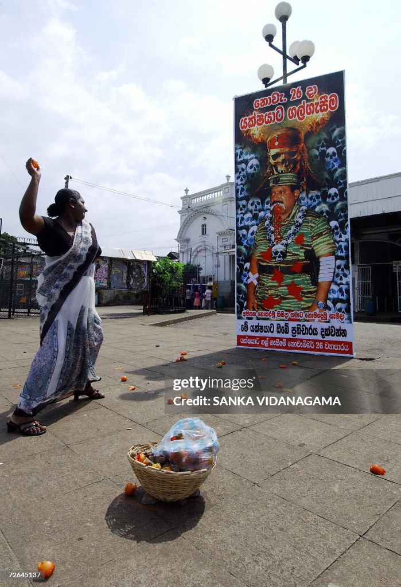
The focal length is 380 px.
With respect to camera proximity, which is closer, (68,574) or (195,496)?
(68,574)

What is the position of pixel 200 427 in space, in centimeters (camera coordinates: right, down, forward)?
(0, 86, 245)

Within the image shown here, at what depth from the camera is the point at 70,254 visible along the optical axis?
356 cm

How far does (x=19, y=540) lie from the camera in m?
1.92

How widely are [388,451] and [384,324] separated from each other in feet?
41.3

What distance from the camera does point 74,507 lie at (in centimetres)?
222

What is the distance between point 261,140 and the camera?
7652mm

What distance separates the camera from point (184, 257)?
35406mm

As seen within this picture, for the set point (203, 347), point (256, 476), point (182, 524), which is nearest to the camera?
point (182, 524)

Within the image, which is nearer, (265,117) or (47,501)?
(47,501)

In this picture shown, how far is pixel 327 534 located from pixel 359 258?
71.3ft

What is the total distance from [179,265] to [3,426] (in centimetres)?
1470

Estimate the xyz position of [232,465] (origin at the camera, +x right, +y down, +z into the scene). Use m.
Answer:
(0.23, 1.24, 2.75)

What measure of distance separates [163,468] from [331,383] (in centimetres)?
354

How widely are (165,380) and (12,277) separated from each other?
10.8 m

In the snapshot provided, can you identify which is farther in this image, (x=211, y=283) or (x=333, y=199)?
(x=211, y=283)

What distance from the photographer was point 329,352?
23.1 ft

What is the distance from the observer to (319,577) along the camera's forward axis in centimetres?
171

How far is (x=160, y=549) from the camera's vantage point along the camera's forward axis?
73.9 inches

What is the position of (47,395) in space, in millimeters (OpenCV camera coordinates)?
(-1348, 904, 3385)

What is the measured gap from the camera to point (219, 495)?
93.5 inches

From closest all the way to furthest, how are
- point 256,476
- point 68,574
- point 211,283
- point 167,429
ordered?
1. point 68,574
2. point 256,476
3. point 167,429
4. point 211,283

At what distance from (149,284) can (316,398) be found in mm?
13003
